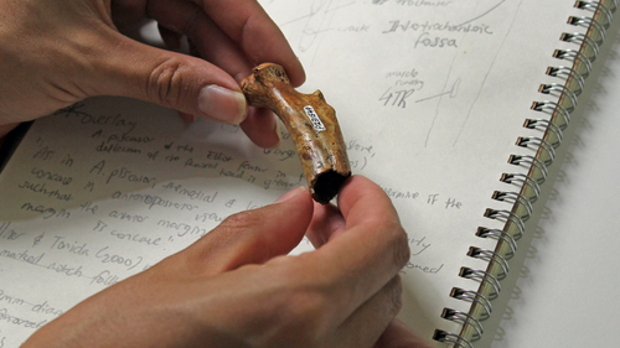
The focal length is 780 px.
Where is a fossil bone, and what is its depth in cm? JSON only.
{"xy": [304, 128], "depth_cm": 24.7}
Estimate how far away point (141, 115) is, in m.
0.30
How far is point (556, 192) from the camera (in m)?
0.27
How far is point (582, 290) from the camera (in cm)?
25.6
